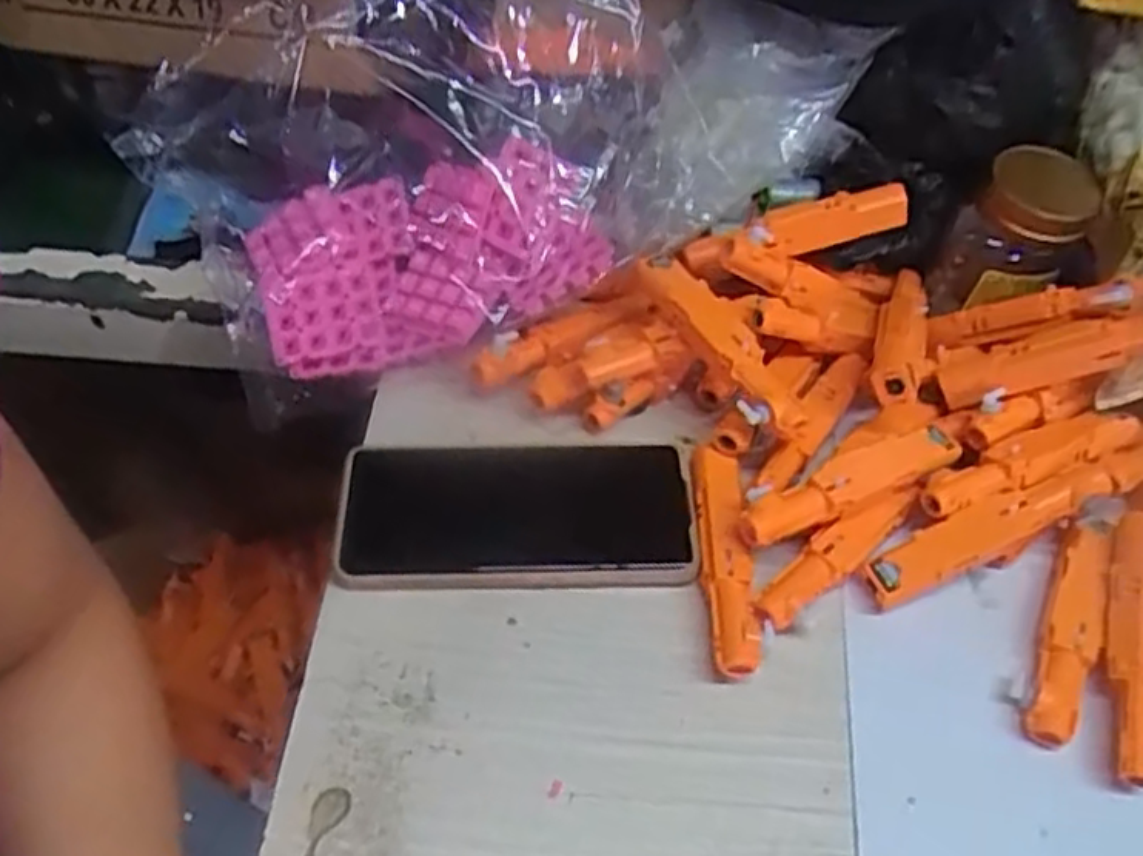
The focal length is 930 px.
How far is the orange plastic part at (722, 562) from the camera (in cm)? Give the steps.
Opposite edges: (709, 445), (740, 678)
Real size across the line of sight ≈ 10.8 cm
Apparent size = √((740 - 709)² + (678 - 445)²) = 235 px
Distance from the camera = focal length · real size / apparent size = 930 · 10.8 / 235 = 42.7 cm
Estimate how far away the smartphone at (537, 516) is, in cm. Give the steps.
Opposite edges: (336, 518), (690, 514)
Real size across the line of sight ≈ 16.7 cm
Apparent size = √((690 - 336)² + (518 - 514)²) = 354 px
Distance from the camera = focal length · real size / apparent size = 930 · 16.7 / 354 = 43.9 cm
